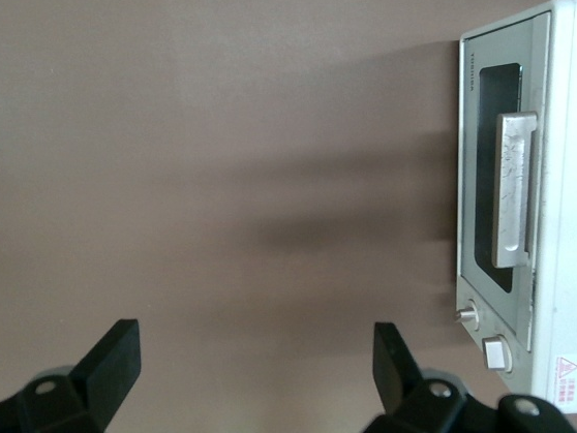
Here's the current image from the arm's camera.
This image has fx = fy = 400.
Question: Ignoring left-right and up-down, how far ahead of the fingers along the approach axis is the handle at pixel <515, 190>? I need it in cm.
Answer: About 18.5 cm along the axis.

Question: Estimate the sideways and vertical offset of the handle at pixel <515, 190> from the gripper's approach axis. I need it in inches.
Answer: It's 7.9 in right and 1.0 in up.

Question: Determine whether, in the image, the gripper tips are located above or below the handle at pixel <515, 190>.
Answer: The gripper tips appear below the handle at pixel <515, 190> in the image.

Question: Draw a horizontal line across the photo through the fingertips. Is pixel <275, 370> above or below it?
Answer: Pixel <275, 370> appears below the fingertips in the photo.

